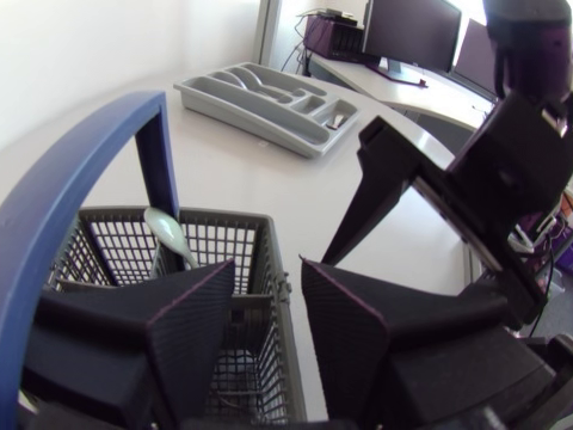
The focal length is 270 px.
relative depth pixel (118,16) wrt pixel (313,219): 3.9 inches.
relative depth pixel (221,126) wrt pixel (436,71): -26.7 inches.
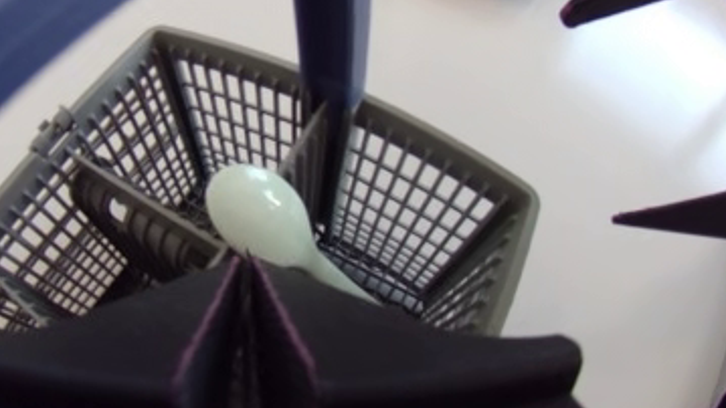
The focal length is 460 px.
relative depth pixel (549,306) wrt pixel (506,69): -2.9 inches.
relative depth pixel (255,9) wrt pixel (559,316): 2.9 inches.
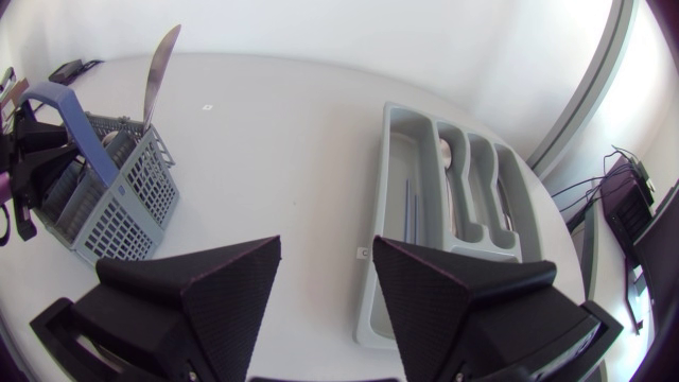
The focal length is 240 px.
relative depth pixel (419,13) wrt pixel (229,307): 15.4 inches.
